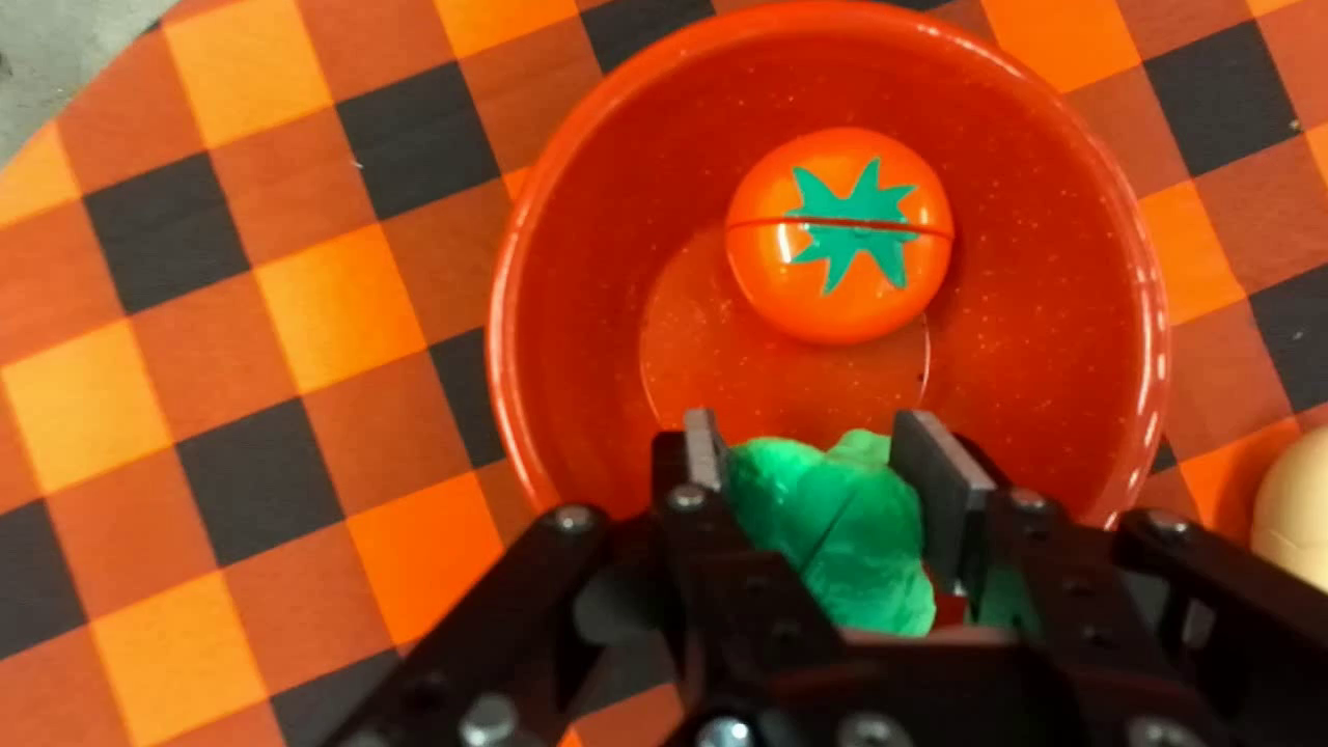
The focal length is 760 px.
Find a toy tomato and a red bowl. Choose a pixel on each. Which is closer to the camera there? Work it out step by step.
Toy tomato: at (841, 224), depth ≈ 19.2 cm
Red bowl: at (629, 338), depth ≈ 22.7 cm
Depths: 19.2 < 22.7
Answer: toy tomato
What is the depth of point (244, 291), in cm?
23.0
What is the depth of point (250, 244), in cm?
23.0
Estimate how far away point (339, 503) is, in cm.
22.8
